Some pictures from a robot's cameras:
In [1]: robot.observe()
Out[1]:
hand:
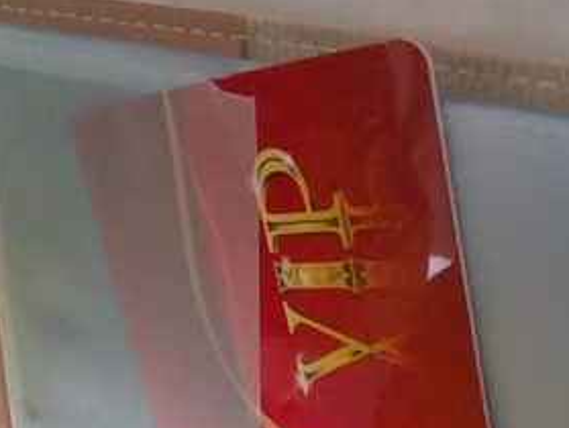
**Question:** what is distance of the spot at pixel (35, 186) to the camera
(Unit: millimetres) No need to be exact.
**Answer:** 119 mm

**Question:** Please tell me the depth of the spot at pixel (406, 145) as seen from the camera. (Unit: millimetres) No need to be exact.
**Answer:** 80 mm

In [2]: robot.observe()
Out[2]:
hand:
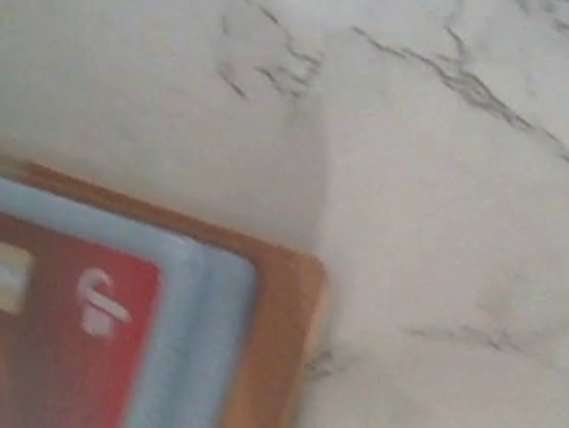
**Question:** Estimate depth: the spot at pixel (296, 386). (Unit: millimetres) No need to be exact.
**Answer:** 135 mm

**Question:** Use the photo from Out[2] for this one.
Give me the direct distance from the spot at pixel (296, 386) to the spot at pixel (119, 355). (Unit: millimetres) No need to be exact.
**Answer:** 30 mm

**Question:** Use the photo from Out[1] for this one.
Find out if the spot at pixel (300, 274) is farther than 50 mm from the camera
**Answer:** Yes

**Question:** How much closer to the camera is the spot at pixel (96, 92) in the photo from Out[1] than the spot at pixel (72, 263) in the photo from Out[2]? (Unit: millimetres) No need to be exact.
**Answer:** 28 mm

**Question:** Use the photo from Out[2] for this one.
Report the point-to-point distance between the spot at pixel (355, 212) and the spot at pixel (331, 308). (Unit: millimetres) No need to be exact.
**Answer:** 17 mm

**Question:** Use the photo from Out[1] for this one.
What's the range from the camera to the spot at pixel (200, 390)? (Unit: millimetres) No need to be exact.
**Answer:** 109 mm

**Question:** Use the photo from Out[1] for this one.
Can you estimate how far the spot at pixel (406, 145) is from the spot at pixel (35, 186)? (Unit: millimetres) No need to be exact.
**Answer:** 61 mm

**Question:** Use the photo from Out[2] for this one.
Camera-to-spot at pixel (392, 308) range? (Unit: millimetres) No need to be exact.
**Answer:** 134 mm

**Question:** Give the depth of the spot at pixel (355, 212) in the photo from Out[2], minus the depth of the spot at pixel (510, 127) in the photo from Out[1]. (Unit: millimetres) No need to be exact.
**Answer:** 59 mm

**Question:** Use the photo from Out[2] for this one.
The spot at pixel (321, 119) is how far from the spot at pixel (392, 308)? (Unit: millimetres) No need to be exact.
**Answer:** 34 mm

